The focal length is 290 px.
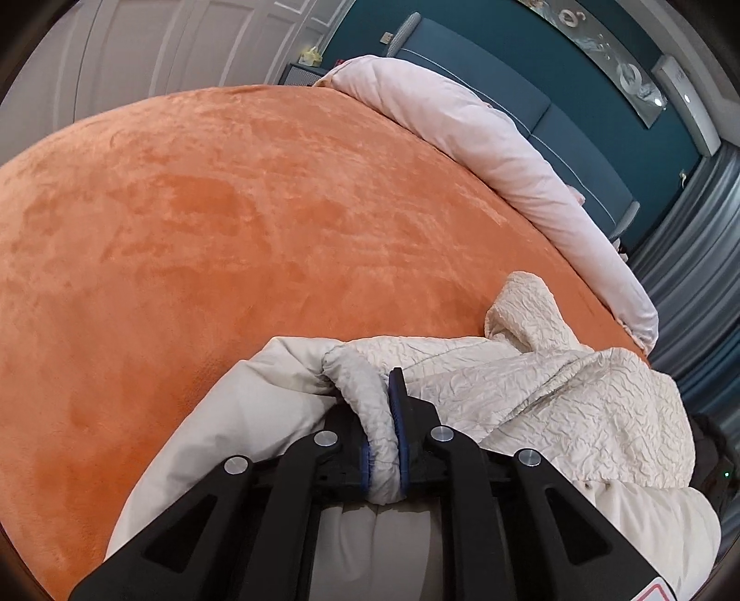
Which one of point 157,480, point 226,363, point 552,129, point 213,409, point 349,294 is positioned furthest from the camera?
point 552,129

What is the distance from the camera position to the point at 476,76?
112.5 centimetres

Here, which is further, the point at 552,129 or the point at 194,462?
the point at 552,129

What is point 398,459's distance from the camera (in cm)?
7.6

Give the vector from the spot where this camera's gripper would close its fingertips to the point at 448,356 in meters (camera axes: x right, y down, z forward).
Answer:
(0.042, -0.010, 0.020)

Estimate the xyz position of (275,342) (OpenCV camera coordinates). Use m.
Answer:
(-0.039, 0.013, 0.110)

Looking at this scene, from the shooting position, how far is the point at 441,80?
657mm

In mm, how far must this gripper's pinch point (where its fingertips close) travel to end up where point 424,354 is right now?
34

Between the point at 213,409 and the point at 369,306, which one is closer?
the point at 213,409

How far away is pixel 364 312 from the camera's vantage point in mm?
165

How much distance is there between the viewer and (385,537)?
65 millimetres

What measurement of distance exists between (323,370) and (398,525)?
6.2 cm

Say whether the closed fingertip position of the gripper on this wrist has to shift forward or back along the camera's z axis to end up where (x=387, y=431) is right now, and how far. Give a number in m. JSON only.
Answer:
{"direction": "back", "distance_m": 0.048}

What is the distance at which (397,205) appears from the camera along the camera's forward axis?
29.1cm

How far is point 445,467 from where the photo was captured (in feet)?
0.23

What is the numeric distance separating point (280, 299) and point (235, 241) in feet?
0.14

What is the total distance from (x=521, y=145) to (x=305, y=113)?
2.164ft

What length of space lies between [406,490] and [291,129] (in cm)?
37.3

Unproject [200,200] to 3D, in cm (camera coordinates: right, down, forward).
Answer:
(-10.5, -6.7, 14.3)

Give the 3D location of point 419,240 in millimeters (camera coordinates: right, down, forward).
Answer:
(45, -66, 263)

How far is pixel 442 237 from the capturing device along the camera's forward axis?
0.976 feet

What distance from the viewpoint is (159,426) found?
7.2 centimetres

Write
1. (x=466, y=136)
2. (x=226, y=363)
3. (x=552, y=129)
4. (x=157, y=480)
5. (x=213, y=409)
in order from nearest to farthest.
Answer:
(x=157, y=480) → (x=213, y=409) → (x=226, y=363) → (x=466, y=136) → (x=552, y=129)

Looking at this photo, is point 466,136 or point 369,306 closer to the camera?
point 369,306

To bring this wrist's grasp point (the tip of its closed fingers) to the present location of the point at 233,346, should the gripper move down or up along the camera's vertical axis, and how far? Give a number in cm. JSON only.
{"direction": "up", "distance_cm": 2.0}

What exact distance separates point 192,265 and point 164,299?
0.083ft

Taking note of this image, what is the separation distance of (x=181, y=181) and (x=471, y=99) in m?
0.89
